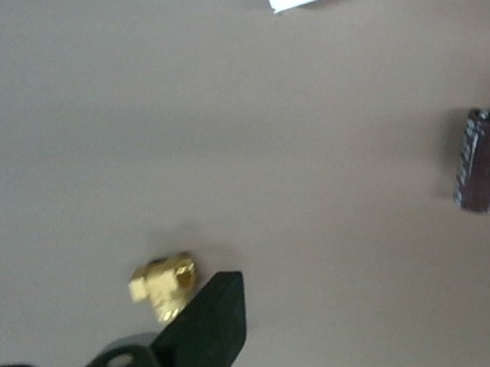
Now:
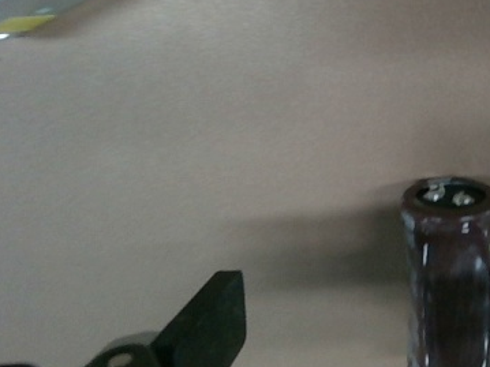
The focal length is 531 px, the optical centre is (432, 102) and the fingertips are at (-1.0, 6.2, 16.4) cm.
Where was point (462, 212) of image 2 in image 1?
out of view
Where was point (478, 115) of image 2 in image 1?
out of view
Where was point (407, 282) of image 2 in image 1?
[461, 155]
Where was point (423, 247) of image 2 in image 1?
[475, 137]
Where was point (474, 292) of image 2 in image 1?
out of view
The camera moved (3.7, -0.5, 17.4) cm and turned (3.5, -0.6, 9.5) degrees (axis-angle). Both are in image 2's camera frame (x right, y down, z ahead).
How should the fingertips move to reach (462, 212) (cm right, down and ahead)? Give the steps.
Same point in image 1: out of view, so can't triangulate
Depth by eye ≈ 15.1 cm
Right of the camera = (x - centre x) × depth / focal length = (462 - 432) × 15.1 / 531 = 0.9 cm
Down from the camera = (y - centre y) × depth / focal length = (212 - 102) × 15.1 / 531 = 3.1 cm
From the fingertips = (right, down, depth) - fingertips = (0.9, 3.1, 15.1) - (-1.0, 6.2, 16.4) = (1.9, -3.1, -1.3) cm
Would the fingertips close on that exact spot? no
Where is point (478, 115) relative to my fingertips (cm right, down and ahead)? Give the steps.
Same point in image 1: out of view, so can't triangulate
Depth by eye ≈ 16.9 cm
Right of the camera = (x - centre x) × depth / focal length = (478 - 432) × 16.9 / 531 = 1.5 cm
Down from the camera = (y - centre y) × depth / focal length = (115 - 102) × 16.9 / 531 = 0.4 cm
From the fingertips = (right, down, depth) - fingertips = (1.5, 0.4, 16.9) - (-1.0, 6.2, 16.4) = (2.5, -5.8, 0.5) cm
Would the fingertips close on that exact spot? no
